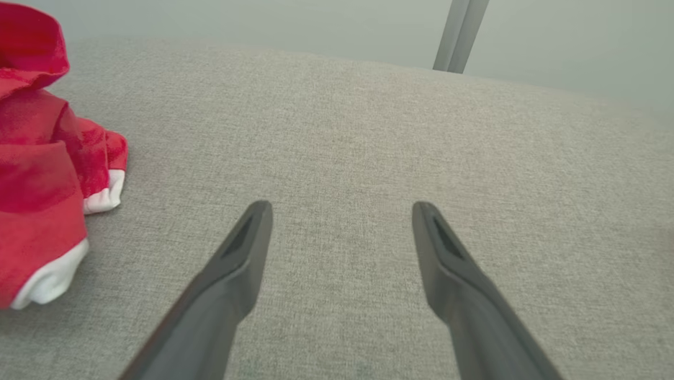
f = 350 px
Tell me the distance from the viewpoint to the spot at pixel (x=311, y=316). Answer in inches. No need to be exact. 6in.
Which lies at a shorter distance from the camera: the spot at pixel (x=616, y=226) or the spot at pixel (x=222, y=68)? The spot at pixel (x=616, y=226).
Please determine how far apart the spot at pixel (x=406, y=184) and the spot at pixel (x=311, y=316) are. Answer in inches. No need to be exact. 4in.
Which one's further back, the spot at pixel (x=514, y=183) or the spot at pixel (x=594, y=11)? The spot at pixel (x=594, y=11).
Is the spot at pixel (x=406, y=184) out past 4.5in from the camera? Yes.
